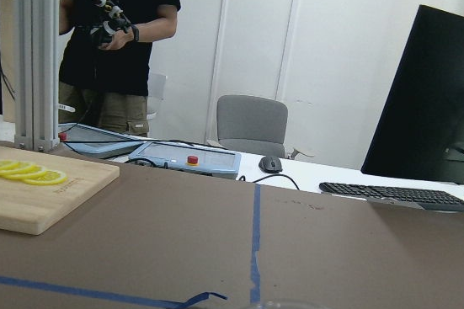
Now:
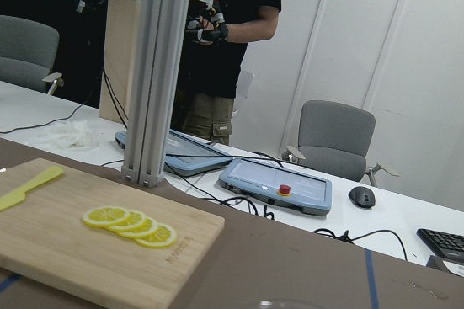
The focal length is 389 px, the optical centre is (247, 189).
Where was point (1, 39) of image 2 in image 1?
out of view
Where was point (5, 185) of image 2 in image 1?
out of view
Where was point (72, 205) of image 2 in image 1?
out of view
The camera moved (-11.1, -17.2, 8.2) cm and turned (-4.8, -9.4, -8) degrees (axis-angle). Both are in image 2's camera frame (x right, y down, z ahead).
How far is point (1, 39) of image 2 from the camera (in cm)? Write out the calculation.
In image 1: out of view, so can't triangulate
Depth by eye ≈ 188.4 cm
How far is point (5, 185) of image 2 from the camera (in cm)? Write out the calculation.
In image 1: out of view, so can't triangulate
Depth by eye ≈ 52.6 cm
